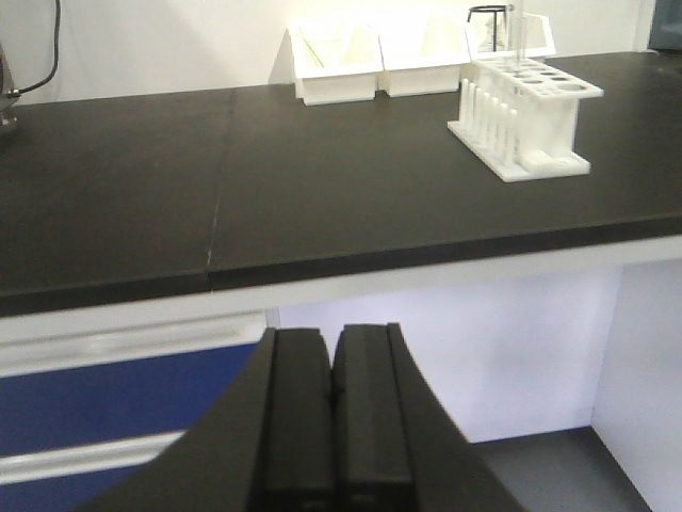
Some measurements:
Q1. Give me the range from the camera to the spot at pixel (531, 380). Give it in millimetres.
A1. 1129 millimetres

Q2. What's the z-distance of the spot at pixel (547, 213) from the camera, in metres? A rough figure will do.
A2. 0.54 metres

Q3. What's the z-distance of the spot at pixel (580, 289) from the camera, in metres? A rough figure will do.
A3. 1.03 metres

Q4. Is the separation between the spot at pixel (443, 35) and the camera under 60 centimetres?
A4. no

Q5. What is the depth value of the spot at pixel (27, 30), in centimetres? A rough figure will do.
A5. 105 centimetres

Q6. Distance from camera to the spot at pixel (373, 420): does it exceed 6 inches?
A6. no

